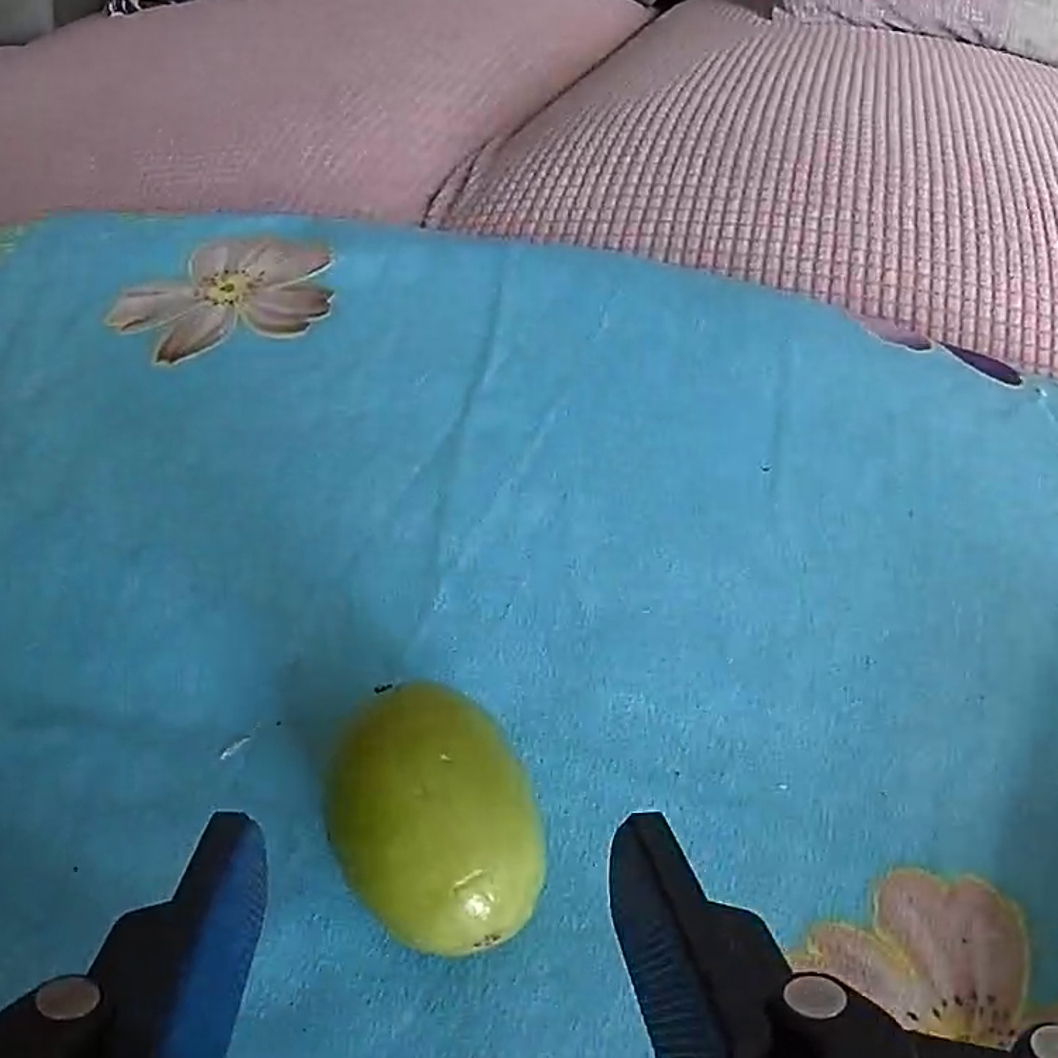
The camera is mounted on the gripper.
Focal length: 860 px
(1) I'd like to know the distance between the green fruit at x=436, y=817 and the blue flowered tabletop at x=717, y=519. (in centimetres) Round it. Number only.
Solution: 11
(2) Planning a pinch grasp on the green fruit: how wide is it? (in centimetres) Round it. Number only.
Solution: 4
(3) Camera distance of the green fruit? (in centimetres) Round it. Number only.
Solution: 14
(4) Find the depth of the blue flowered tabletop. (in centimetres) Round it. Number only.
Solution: 21
